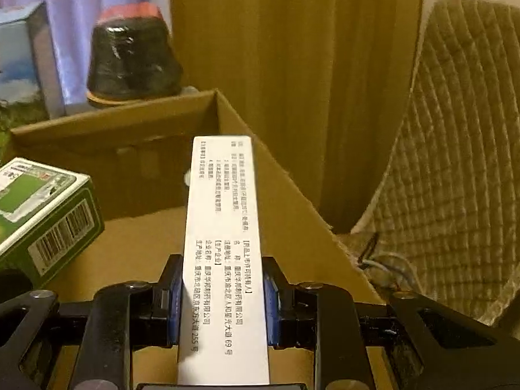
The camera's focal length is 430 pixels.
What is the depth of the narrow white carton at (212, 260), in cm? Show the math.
Physical span ≈ 2.3 cm
Opposite edges: (183, 260), (262, 260)
Span in pixels = 262 - 183 = 79 px
Depth = focal length · physical span / span in pixels = 430 · 2.3 / 79 = 12.5 cm
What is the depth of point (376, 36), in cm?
79.0
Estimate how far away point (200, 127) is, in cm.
43.1
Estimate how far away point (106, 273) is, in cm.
39.6
